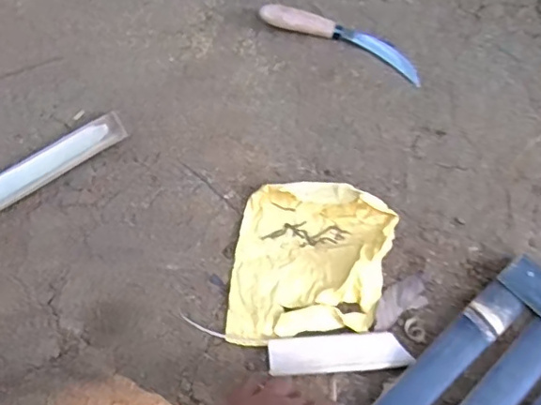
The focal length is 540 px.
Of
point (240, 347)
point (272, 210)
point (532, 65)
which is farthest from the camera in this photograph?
point (532, 65)

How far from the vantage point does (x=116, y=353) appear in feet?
1.697

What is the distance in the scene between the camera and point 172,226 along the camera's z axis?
56.5 cm

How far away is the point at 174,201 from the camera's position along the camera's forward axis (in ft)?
1.896

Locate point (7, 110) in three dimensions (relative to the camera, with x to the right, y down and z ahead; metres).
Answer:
(-0.300, -0.106, 0.618)

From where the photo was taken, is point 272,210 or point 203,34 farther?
point 203,34

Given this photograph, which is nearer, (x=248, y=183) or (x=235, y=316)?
(x=235, y=316)

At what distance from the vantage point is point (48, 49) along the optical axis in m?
0.656

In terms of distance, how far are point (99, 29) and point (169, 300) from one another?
361 mm

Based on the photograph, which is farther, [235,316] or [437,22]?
[437,22]

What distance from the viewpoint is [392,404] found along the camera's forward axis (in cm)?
48.2

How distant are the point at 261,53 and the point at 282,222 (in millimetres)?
214

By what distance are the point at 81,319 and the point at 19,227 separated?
4.85 inches

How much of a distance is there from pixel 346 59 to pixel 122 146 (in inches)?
10.86

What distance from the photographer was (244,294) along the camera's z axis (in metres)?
0.534

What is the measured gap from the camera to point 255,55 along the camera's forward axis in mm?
646

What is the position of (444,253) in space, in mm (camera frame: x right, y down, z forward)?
(179, 53, 556)

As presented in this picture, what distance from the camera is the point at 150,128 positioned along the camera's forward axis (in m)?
0.612

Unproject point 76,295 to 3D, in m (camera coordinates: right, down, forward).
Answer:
(-0.193, 0.093, 0.538)

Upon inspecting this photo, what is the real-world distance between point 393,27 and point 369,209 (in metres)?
0.248

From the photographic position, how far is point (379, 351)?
1.681 feet

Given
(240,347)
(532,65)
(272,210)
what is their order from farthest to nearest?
(532,65) → (272,210) → (240,347)

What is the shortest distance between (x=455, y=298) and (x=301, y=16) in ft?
1.183
